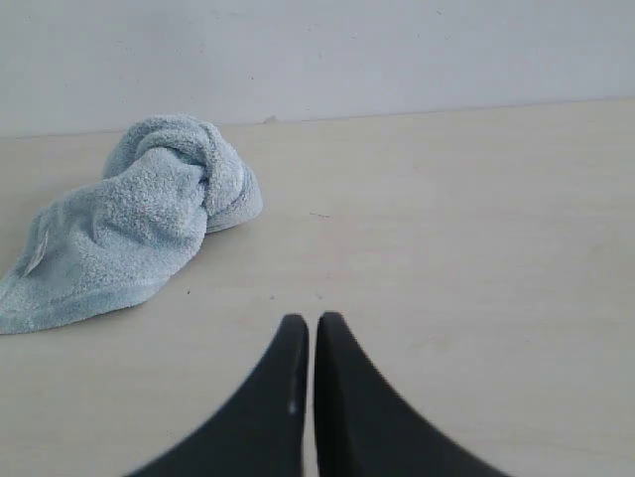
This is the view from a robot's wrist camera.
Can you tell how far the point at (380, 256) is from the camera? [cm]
The camera is separated from the point at (380, 256) by 42.1 cm.
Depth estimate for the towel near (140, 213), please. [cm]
Along the camera's viewing axis, the towel near (140, 213) is 37.3 cm out.
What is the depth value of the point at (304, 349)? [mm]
The camera sees the point at (304, 349) at a depth of 100 mm.
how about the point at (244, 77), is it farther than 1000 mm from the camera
no
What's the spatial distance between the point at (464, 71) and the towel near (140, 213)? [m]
The point at (464, 71) and the towel near (140, 213) sit about 0.425 m from each other.
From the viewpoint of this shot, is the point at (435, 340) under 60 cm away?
yes
